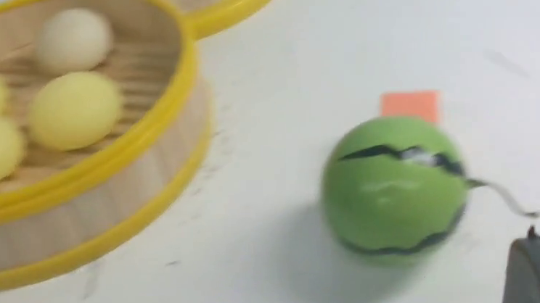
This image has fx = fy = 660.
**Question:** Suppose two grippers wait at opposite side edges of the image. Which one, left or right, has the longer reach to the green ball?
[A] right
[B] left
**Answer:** B

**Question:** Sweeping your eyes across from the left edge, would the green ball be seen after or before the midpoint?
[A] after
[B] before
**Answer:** A

